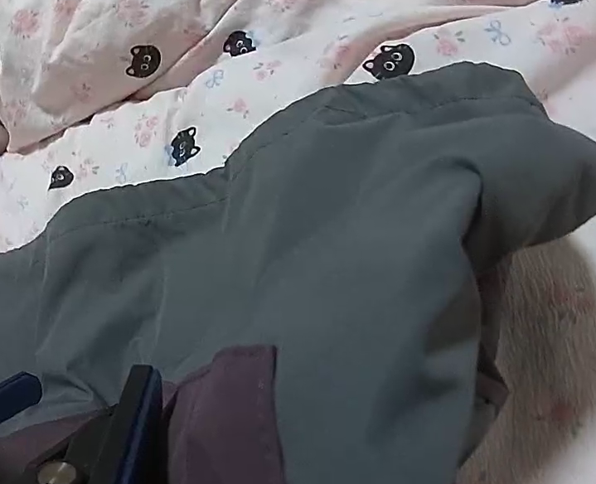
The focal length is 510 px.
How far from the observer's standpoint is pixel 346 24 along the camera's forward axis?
323mm

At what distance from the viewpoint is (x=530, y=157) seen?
9.3 centimetres

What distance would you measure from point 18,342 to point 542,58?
0.329m

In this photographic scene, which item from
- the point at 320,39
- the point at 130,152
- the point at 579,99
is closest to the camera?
the point at 579,99

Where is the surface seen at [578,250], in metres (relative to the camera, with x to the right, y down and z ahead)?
(0.121, 0.003, 0.196)

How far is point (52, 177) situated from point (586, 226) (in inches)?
14.89

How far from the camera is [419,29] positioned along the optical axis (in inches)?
11.91

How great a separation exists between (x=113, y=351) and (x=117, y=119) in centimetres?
25.3

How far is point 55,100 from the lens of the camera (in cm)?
40.4

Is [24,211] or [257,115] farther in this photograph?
[24,211]

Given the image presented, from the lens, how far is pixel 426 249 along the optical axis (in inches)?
3.29

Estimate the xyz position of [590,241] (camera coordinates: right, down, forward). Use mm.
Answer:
(127, -1, 195)

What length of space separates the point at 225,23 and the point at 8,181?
0.257 m

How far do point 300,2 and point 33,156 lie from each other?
0.959 ft

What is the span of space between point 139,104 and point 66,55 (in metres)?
0.077

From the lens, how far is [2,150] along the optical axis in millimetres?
517

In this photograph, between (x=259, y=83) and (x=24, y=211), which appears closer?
(x=259, y=83)

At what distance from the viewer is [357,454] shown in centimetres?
7.2

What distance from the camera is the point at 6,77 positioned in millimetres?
404

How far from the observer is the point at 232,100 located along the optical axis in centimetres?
34.8

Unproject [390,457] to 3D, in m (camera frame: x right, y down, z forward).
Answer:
(0.015, 0.032, 0.071)

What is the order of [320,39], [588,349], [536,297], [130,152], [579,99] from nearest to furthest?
[588,349] < [536,297] < [579,99] < [320,39] < [130,152]

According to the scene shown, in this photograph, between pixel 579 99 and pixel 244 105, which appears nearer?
pixel 579 99
